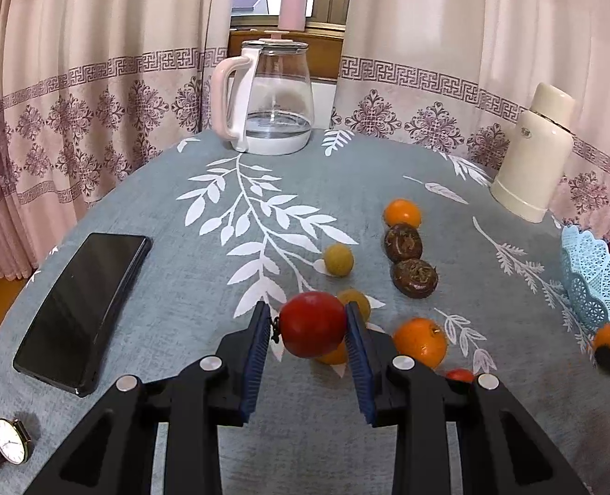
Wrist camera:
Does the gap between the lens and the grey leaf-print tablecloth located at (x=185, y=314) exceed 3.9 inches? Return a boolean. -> true
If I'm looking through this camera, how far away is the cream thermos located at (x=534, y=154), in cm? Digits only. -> 34.2
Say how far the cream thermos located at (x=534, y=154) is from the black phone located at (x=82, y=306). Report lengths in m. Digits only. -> 0.618
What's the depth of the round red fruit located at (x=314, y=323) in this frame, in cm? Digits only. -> 10.4
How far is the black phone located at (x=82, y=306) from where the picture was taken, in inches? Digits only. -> 6.6
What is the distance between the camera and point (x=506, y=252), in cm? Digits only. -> 30.0
